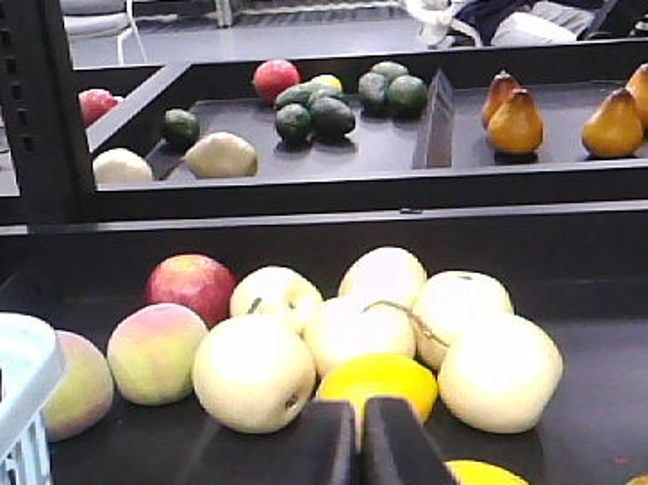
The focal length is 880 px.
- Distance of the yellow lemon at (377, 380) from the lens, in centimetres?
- 57.8 centimetres
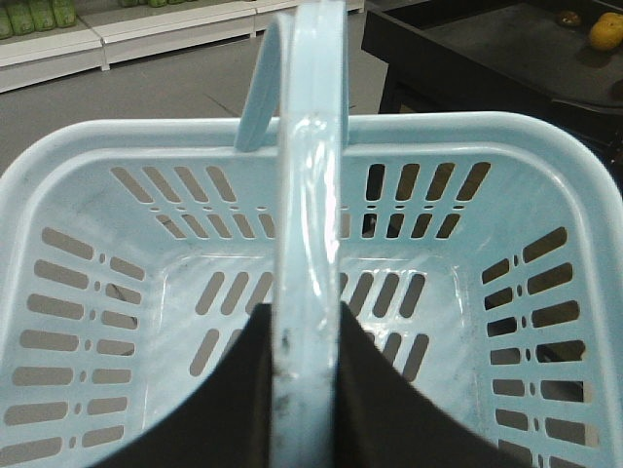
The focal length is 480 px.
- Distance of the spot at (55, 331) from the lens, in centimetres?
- 24.9 centimetres
